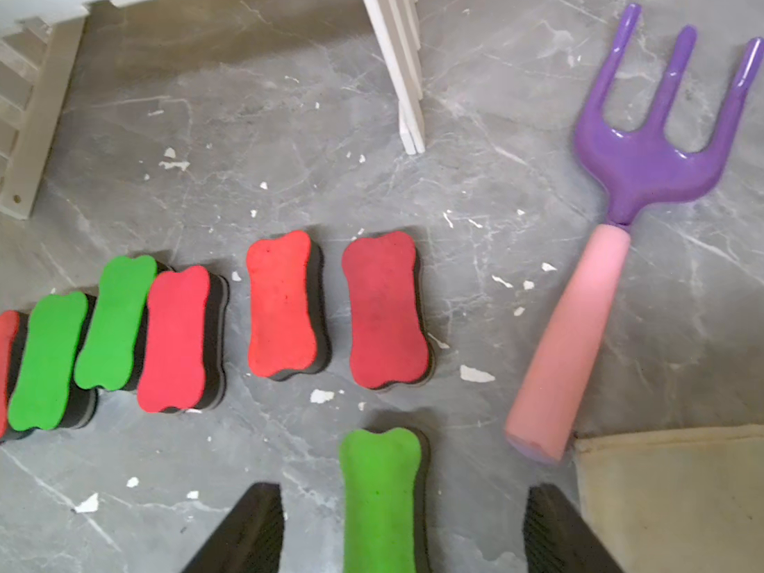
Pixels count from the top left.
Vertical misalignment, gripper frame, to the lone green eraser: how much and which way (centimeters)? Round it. down by 10 cm
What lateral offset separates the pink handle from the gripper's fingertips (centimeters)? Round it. right by 8 cm
